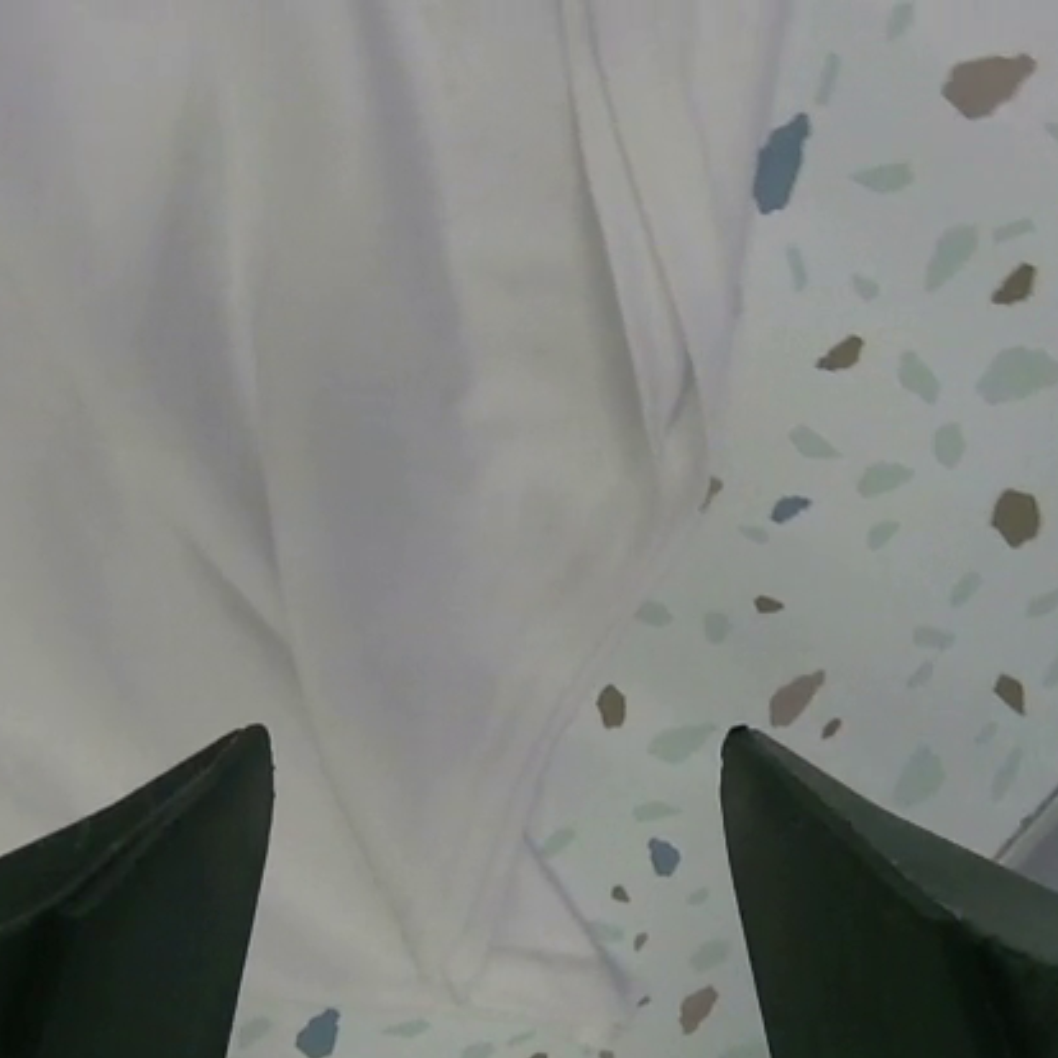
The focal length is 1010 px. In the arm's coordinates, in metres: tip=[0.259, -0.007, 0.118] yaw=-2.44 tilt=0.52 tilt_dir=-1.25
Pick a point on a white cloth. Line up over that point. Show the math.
White cloth: pixel (162, 376)
Where the gripper would land: (403, 532)
Offset right in the picture ≈ -0.052 m
Offset up in the picture ≈ 0.040 m
Picture right, in the arm's axes = (cos(yaw), sin(yaw)) = (cos(-2.44), sin(-2.44)) = (-0.764, -0.645)
Picture up, in the arm's axes = (-sin(yaw), cos(yaw)) = (0.645, -0.764)
Move = offset right × picture right + offset up × picture up = -0.052 × (-0.764, -0.645) + 0.040 × (0.645, -0.764) = (0.066, 0.003) m
Goal = tip + move = (0.259, -0.007) + (0.066, 0.003) = (0.325, -0.004) m
Length of the move = √(0.066² + 0.003²) = 0.066 m
Lined up to begin with (within 0.02 m)? 0.066 ≥ 0.02, so no
